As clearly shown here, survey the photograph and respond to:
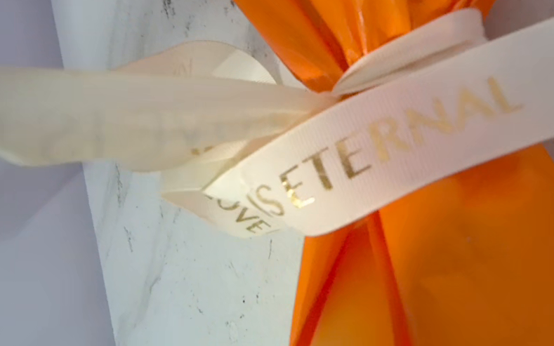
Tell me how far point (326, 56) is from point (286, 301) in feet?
0.586

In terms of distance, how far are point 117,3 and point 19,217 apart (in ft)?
1.268

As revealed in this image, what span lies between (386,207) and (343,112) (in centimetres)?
2.3

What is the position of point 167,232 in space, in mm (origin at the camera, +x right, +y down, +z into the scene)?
(-90, 46, 431)

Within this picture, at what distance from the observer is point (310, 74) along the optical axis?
0.420ft

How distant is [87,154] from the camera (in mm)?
98

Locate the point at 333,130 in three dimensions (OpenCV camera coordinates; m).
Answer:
(0.014, -0.010, 0.108)

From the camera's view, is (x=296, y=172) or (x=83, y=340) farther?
(x=83, y=340)

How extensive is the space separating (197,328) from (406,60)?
34.5 centimetres

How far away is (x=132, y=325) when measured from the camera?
1.954 feet

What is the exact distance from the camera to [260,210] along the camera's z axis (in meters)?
0.130

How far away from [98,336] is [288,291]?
22.09 inches

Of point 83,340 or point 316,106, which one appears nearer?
point 316,106

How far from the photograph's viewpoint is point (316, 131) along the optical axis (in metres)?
0.110

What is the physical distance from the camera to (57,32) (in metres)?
0.742

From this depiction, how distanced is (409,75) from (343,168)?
25mm

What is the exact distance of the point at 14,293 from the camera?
70.1cm

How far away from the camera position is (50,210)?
0.727 metres

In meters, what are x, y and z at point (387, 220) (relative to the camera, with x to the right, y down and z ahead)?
(0.026, 0.010, 0.109)

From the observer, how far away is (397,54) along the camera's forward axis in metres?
0.106
